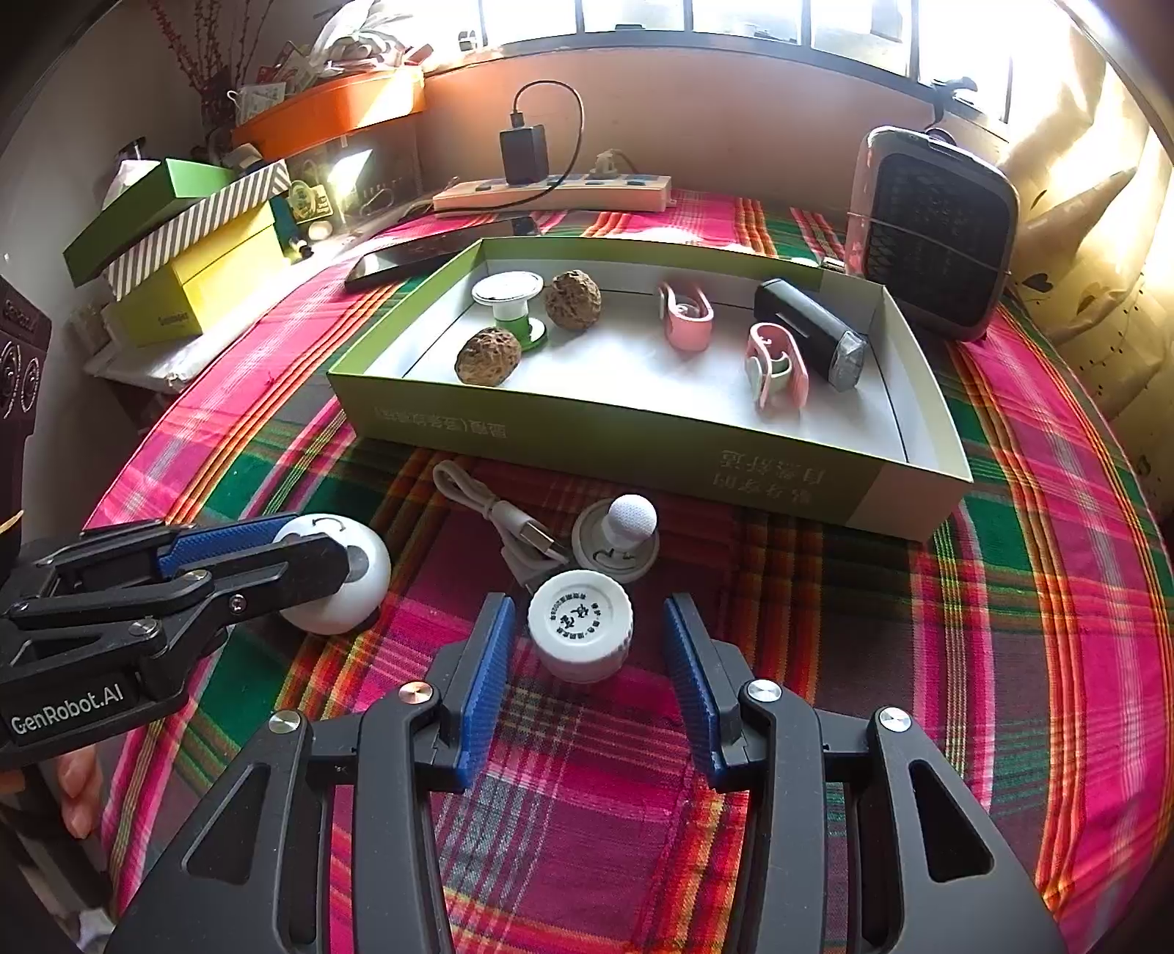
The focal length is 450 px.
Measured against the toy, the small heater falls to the right in the image.
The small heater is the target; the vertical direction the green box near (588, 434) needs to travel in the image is up.
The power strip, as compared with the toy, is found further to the right in the image.
